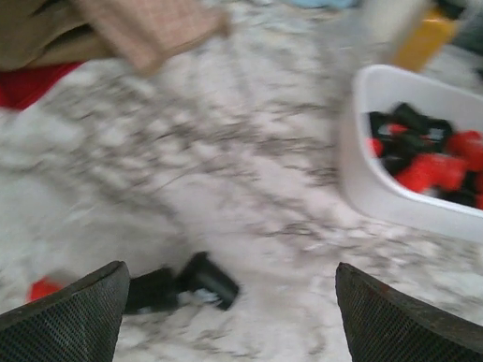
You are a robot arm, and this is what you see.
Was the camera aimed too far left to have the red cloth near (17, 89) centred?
No.
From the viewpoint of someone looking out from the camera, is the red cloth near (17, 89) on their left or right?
Left.
